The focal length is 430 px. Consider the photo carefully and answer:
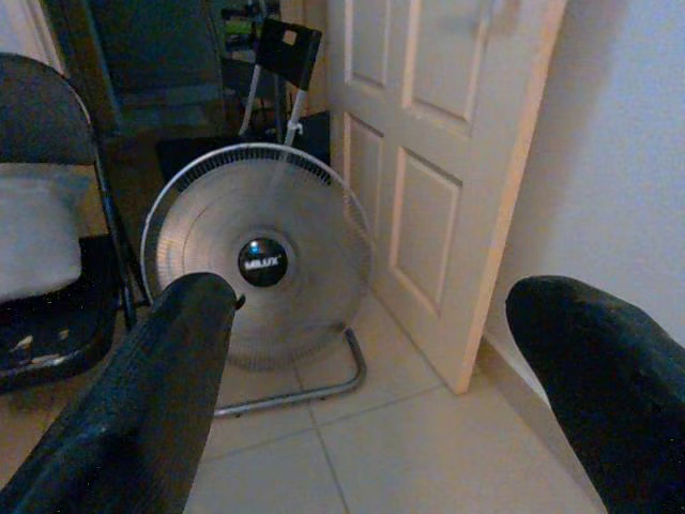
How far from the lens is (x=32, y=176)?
2.561 ft

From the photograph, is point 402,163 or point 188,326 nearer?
point 188,326

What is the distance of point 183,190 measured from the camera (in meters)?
0.80

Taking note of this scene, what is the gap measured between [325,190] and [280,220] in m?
0.10

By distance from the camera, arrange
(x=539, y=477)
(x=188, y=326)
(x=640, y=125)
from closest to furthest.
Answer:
(x=188, y=326) → (x=640, y=125) → (x=539, y=477)

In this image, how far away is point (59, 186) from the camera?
2.572ft

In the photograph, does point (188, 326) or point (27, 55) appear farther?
point (27, 55)

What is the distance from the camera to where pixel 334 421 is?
0.90 metres

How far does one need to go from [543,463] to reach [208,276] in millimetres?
918

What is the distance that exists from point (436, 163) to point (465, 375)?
444 millimetres

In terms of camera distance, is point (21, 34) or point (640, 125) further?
point (21, 34)

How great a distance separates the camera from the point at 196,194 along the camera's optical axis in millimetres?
798

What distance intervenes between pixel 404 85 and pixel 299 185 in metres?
0.30

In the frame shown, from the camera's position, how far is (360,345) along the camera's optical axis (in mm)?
1071

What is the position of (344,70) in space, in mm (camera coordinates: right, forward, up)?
(3, 1114, 470)

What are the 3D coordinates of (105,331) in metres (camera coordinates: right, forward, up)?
(-0.359, 0.656, -0.118)

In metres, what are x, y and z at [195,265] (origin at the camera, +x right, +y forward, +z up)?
(-0.271, 0.799, -0.021)

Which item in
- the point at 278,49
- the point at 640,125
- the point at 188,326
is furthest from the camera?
the point at 278,49

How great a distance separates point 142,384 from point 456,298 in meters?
0.84

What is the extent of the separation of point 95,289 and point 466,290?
64.7 cm

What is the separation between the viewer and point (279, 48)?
3.507 ft

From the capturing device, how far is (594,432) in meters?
0.07

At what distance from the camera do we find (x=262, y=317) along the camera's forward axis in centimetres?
82.7
